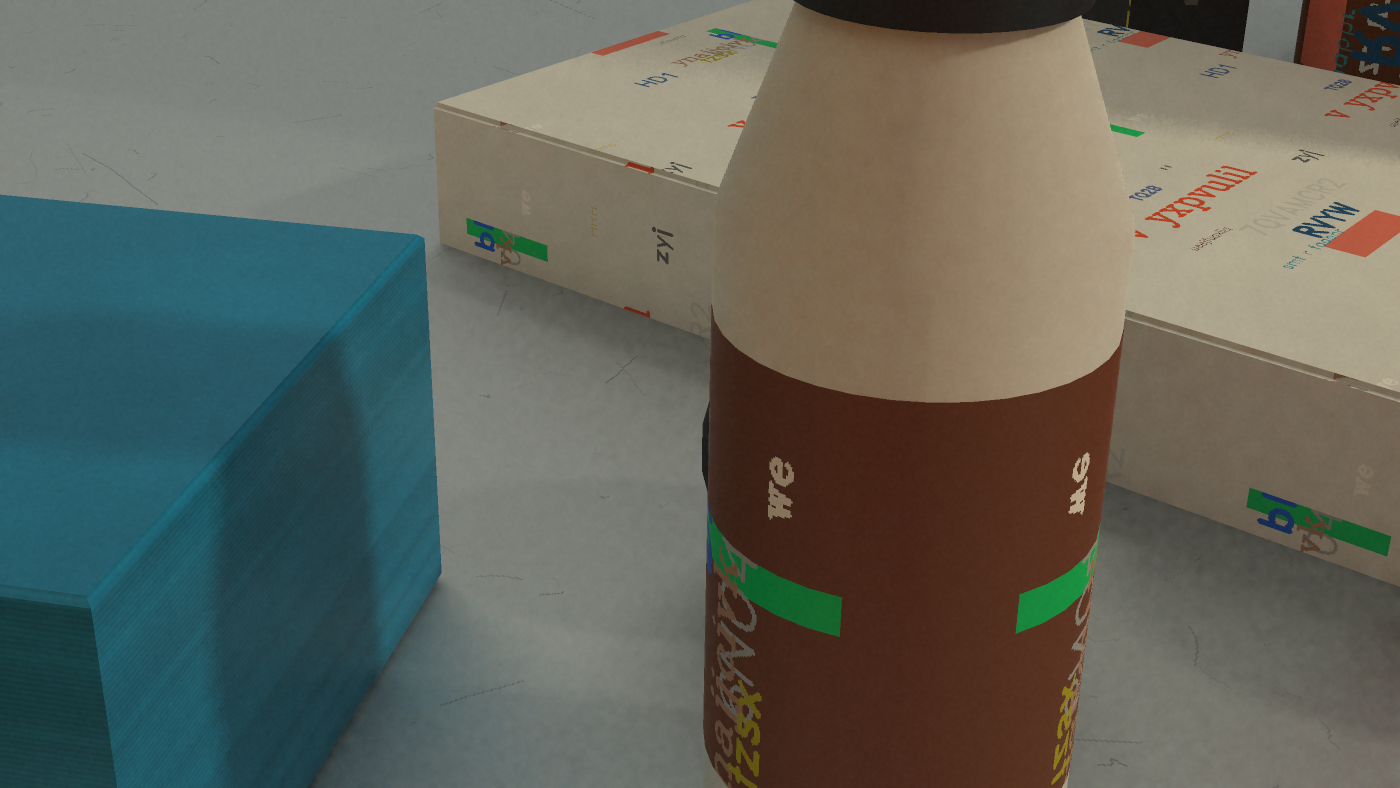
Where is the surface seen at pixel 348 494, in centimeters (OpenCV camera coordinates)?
(-4.4, 1.3, 24.4)

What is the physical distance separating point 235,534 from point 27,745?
1.27 inches

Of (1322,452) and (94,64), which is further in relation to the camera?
(94,64)

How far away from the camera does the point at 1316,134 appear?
379mm

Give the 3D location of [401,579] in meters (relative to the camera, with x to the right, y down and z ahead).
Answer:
(-0.041, 0.025, 0.268)

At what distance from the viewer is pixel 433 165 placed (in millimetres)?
442

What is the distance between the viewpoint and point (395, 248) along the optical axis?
257 millimetres

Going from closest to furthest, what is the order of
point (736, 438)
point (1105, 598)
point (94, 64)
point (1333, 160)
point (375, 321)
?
point (736, 438) < point (375, 321) < point (1105, 598) < point (1333, 160) < point (94, 64)

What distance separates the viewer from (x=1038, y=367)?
18.7 centimetres

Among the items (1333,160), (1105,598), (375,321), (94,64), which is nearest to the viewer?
(375,321)

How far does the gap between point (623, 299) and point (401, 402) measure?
0.12 metres

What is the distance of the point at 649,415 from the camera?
33.4 centimetres

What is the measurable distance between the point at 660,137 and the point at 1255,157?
4.38 inches

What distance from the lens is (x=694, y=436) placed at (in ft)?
1.07

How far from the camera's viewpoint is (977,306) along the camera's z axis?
0.18 m

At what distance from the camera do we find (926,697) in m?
0.20

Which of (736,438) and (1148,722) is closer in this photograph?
(736,438)

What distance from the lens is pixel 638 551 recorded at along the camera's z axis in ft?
0.96

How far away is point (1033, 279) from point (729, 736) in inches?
2.57

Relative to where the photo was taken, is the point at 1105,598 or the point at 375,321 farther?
the point at 1105,598

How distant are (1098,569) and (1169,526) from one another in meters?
0.02

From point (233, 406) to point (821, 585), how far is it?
68 millimetres

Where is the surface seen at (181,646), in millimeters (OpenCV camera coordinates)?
(-53, 26, 201)
